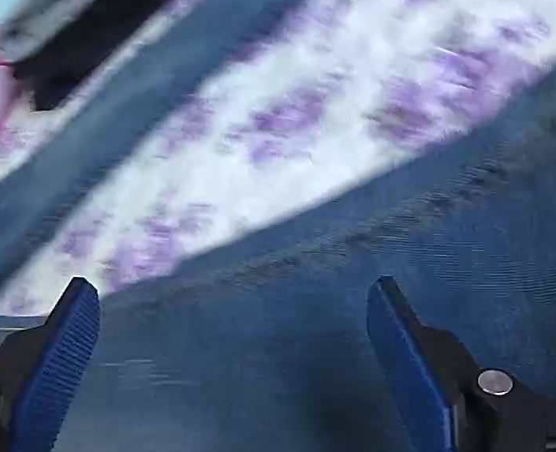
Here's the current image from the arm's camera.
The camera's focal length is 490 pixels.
* **closer one (the point at (293,351), the point at (490,237)):** point at (490,237)
* **closer one (the point at (460,288), the point at (175,233)):** point at (460,288)
* **closer one (the point at (494,296), the point at (76,187)):** point at (494,296)
* **distance camera to the point at (245,150) (centimeters):** 23.5
* **the point at (460,288) ↔ the point at (293,351) distance (centimeters):** 5.4
* **estimated 3D distance, the point at (76,187) to the point at (490,237) (centimeters):** 28.9
